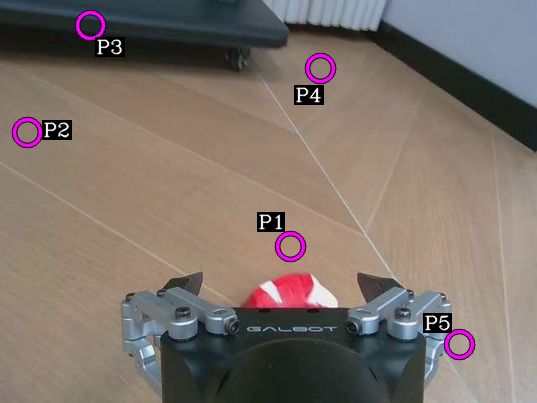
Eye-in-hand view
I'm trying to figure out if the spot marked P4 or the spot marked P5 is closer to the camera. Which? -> the spot marked P5
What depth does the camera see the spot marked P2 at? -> roughly 369 millimeters
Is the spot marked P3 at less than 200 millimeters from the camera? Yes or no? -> no
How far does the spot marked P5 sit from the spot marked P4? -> roughly 610 millimeters
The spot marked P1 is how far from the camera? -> roughly 326 millimeters
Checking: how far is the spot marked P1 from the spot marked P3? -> roughly 415 millimeters
